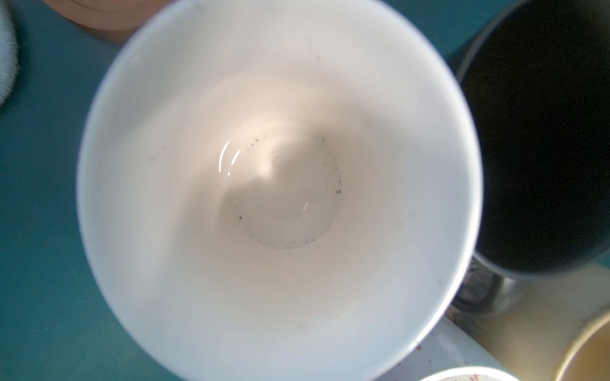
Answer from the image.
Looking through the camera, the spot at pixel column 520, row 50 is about 79 mm away.
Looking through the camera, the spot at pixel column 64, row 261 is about 159 mm away.
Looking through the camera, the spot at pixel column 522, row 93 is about 96 mm away.
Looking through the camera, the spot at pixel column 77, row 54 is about 140 mm away.
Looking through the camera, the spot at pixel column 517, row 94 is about 97 mm away.
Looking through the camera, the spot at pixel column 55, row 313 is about 165 mm away.
